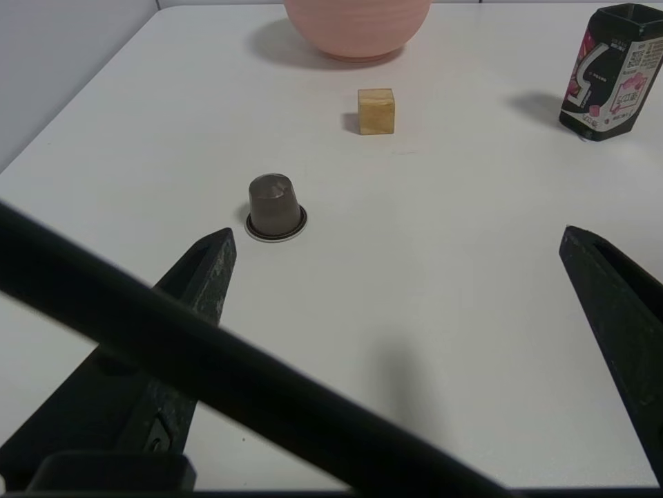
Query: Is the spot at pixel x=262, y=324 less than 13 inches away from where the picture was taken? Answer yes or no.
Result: yes
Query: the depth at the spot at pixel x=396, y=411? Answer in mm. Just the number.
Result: 178
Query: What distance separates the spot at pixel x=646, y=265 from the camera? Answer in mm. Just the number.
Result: 224
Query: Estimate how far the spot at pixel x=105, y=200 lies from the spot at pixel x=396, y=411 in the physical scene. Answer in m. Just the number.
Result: 0.224
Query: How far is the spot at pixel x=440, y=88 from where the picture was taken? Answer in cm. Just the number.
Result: 37.7
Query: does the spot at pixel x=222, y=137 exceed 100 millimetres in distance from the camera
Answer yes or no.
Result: yes
